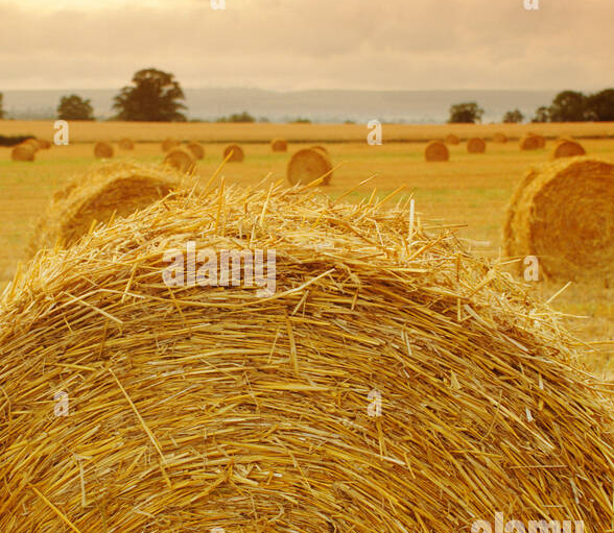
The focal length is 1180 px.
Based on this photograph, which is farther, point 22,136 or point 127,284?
point 22,136

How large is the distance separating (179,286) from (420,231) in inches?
35.2

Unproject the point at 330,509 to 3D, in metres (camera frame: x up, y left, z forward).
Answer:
(-0.77, -0.07, 3.72)

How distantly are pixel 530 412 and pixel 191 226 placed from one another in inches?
49.1

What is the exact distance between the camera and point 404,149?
48744 mm

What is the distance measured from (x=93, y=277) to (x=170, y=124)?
176 feet

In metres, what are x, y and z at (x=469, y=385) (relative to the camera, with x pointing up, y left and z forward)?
(-0.37, -0.51, 3.72)

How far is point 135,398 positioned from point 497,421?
45.2 inches

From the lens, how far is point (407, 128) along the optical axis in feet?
186

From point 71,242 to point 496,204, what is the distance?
43.5ft

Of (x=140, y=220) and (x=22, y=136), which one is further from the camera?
(x=22, y=136)

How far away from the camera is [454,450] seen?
373 centimetres

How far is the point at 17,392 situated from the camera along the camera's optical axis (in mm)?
3729

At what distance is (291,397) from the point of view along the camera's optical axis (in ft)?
12.2

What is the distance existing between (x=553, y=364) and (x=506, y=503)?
46cm

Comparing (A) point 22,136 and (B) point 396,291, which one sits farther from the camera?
(A) point 22,136

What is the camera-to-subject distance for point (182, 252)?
374cm

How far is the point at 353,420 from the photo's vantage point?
12.2ft

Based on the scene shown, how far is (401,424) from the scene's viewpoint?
373 centimetres

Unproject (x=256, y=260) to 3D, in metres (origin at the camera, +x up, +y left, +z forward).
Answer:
(0.02, 0.16, 3.69)

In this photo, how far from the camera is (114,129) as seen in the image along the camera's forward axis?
5509 centimetres
